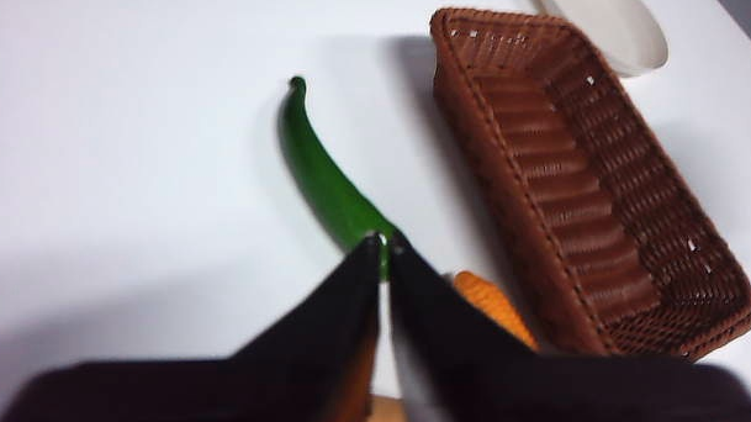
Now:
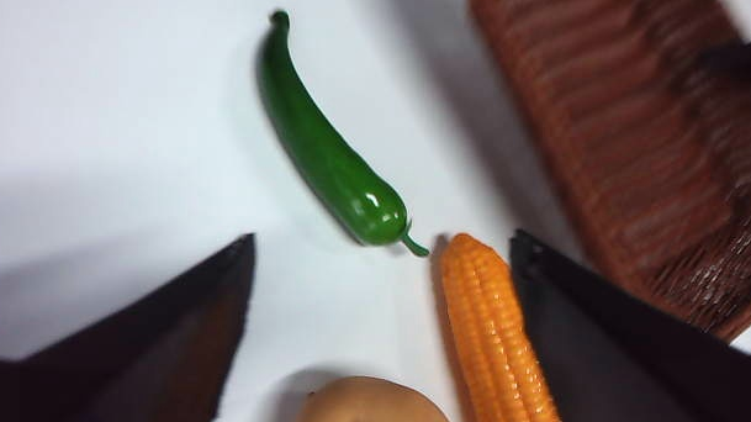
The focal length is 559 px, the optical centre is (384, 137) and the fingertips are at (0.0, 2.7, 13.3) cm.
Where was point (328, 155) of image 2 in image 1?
[343, 203]
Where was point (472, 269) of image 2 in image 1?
[475, 302]
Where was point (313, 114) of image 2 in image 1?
[328, 166]
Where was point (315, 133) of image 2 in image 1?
[330, 183]
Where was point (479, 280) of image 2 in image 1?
[481, 310]
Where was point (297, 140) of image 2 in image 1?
[314, 187]
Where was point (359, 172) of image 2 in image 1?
[370, 216]
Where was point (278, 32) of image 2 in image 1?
[296, 95]
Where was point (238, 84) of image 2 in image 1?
[261, 139]
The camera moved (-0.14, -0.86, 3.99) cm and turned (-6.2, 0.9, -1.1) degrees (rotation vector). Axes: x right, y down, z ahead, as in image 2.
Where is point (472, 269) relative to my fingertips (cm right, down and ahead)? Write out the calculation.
Match in image 1: (475, 302)
Lens distortion: small
Corrected for the turn = (475, 302) rotated by (6.2, -0.9, 1.1) degrees = (461, 239)
Disparity in y = 239 - 269 = -30 px
Pixels from centre = 239 - 137 = 102 px
Depth = (focal length · move down - pixels from centre · move ahead) / disparity = (559 · (-0.86) - 102 · 3.99) / (-30) = (-480.74 - 406.98) / (-30) = -887.72 / (-30) = 29.6 cm
Right of the camera = (x - centre x) · depth / focal length = (472 - 384) · 29.6 / 559 = 4.7 cm
Down from the camera = (y - centre y) · depth / focal length = (269 - 137) · 29.6 / 559 = 7.0 cm
Offset = (right, down, depth) - fingertips = (4.7, 7.0, 29.6) - (0.0, 2.7, 13.3) = (4.7, 4.3, 16.3) cm
Between the fingers? no
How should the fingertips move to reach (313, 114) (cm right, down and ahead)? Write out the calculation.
Match in image 1: (328, 166)
Lens distortion: small, but there's too little parallax to triangulate reliably
Depth by eye ≈ 31.6 cm
Right of the camera = (x - centre x) · depth / focal length = (313 - 384) · 31.6 / 559 = -4.0 cm
Down from the camera = (y - centre y) · depth / focal length = (114 - 137) · 31.6 / 559 = -1.3 cm
Offset = (right, down, depth) - fingertips = (-4.0, -1.3, 31.6) - (0.0, 2.7, 13.3) = (-4.0, -4.0, 18.3) cm
Between the fingers? no
